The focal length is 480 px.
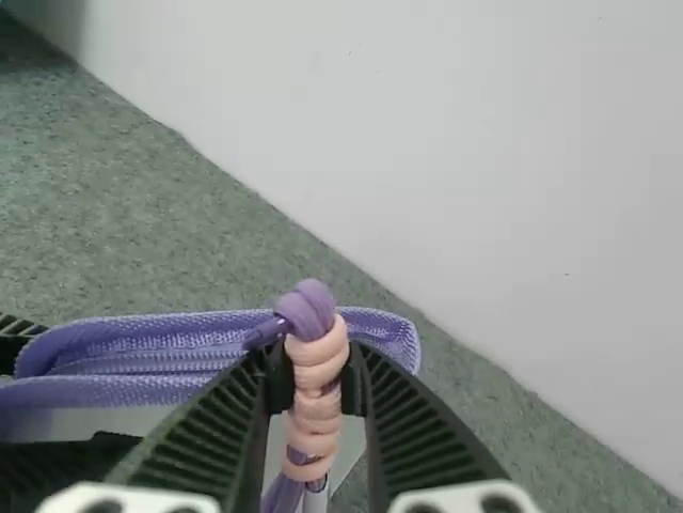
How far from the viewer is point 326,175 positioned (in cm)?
47.4

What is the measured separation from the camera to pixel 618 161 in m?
0.367

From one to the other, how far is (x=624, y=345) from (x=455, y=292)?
16.0 centimetres

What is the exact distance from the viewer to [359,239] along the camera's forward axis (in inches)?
19.62

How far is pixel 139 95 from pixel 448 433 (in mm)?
528

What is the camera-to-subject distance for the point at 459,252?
46.1 centimetres

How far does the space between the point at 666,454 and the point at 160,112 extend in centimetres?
63.4

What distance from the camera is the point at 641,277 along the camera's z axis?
1.335ft

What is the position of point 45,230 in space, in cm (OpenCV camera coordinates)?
(-24.1, -2.1, 38.0)

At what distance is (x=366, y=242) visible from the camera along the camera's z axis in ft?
1.628

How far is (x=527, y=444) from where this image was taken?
0.452 m

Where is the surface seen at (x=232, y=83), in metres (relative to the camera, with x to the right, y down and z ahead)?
(-0.115, -0.165, 0.461)

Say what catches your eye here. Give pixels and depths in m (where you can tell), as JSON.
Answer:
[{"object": "white wall", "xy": [480, 160], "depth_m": 0.407}, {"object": "pouch", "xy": [140, 346]}]

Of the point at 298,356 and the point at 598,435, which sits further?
the point at 598,435

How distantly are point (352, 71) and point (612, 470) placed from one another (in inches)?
17.93

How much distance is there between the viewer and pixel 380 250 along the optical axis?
49.5 cm

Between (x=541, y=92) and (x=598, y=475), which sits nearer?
(x=541, y=92)

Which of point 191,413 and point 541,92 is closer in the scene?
point 191,413
